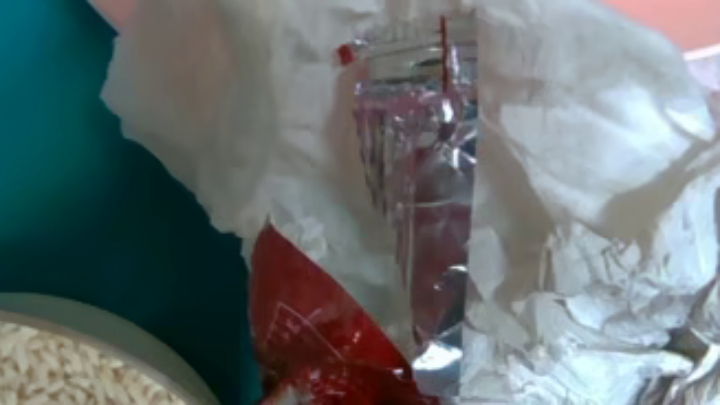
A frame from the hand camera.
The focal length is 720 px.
### Can you tell if the surface at (x=494, y=287) is closer to the camera than the surface at (x=287, y=51)?
no

### Not the pixel distance, the real one: how far is the surface at (x=624, y=276) from the surface at (x=467, y=49)?
1.6 in

### How far from the camera would you say the surface at (x=586, y=97) is?
4.0 in

### what depth is the surface at (x=467, y=49) at
3.7 in

